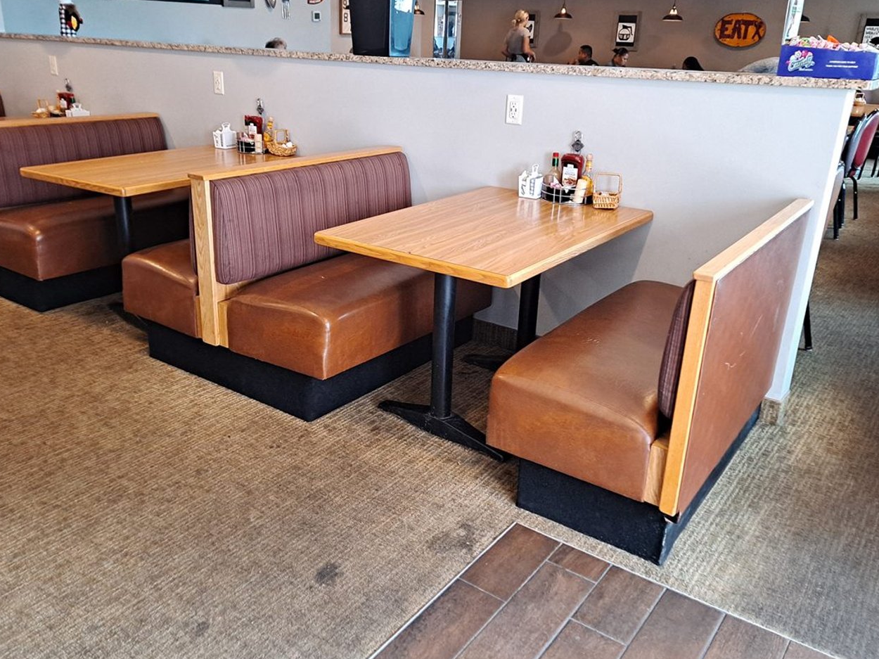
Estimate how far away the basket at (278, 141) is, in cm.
419.2
